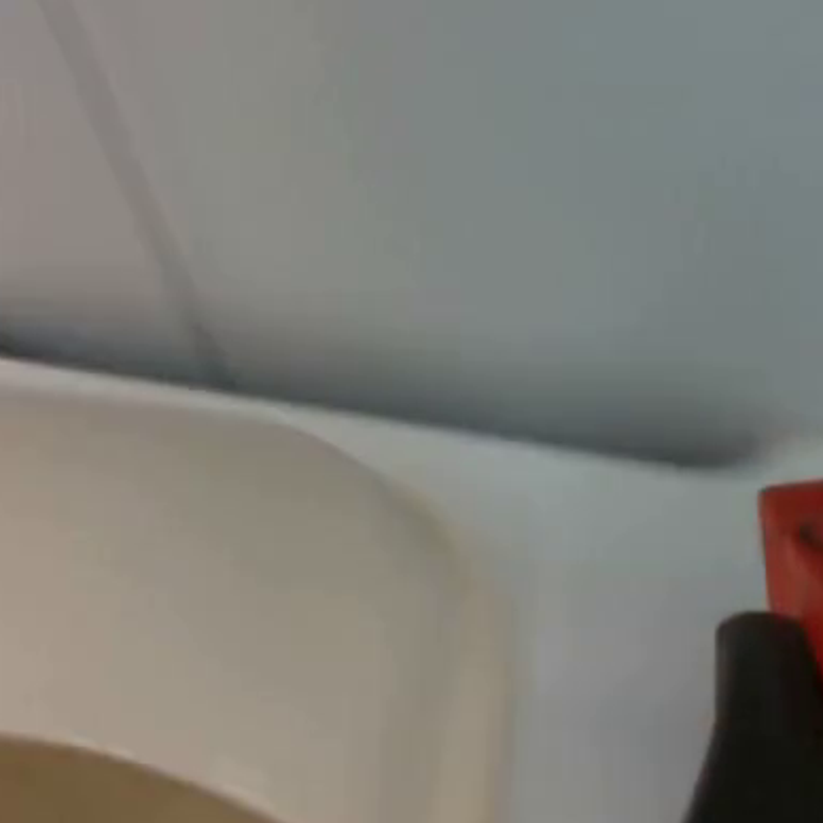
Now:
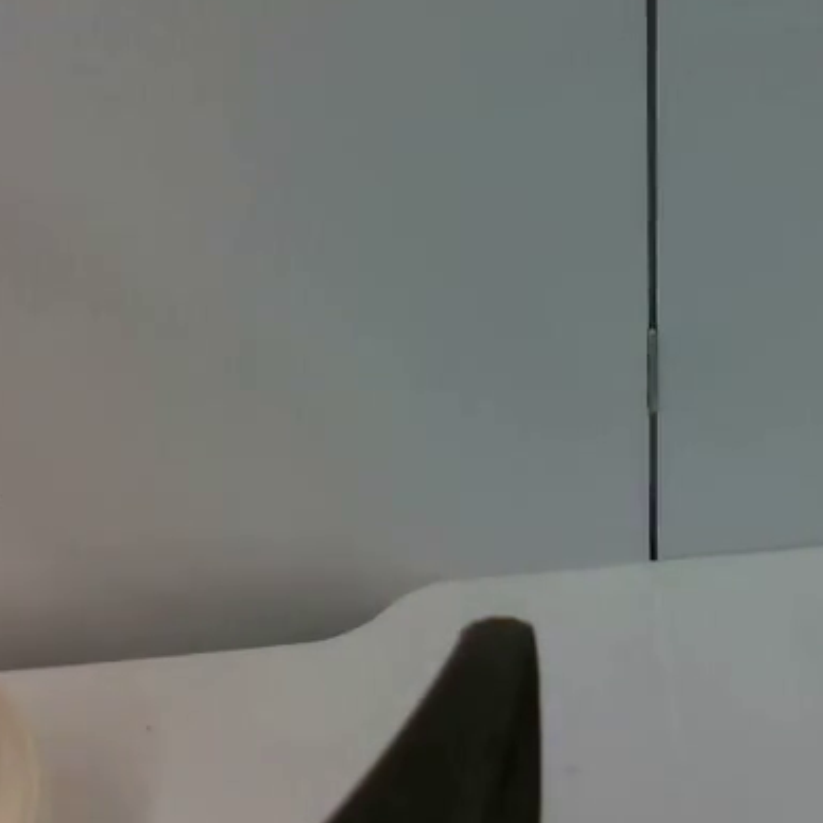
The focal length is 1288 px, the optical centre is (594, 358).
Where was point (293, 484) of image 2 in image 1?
[779, 337]
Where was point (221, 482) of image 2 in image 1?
[707, 318]
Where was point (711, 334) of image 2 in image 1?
out of view
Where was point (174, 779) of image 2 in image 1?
[605, 599]
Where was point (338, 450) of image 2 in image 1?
out of view
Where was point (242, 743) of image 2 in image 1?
[672, 580]
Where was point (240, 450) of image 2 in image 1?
[740, 295]
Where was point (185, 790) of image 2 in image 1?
[615, 614]
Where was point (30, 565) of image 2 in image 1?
[494, 341]
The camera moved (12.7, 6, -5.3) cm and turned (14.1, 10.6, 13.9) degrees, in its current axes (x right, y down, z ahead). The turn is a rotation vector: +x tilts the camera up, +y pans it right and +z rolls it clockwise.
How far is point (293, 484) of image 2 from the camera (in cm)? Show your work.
Same point in image 1: (779, 337)
Lens distortion: small
Corrected for the turn = (779, 337) rotated by (-14.1, -10.6, -13.9) degrees = (570, 640)
Parallax in x = 570 − 293 = 277 px
Pixels from centre = 570 − 594 = -24 px
Depth = (focal length × move right − pixels from centre × move ahead) ÷ parallax = (1288 × 12.7 − (-24) × (-5.3)) ÷ 277 = (16357.6 − 127.2) ÷ 277 = 16230.4 ÷ 277 = 58.6 cm
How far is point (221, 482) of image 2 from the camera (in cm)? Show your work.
Same point in image 1: (707, 318)
Lens distortion: small
Corrected for the turn = (707, 318) rotated by (-14.1, -10.6, -13.9) degrees = (495, 640)
Parallax in x = 495 − 221 = 274 px
Pixels from centre = 495 − 594 = -99 px
Depth = (focal length × move right − pixels from centre × move ahead) ÷ parallax = (1288 × 12.7 − (-99) × (-5.3)) ÷ 274 = (16357.6 − 524.7) ÷ 274 = 15832.9 ÷ 274 = 57.8 cm
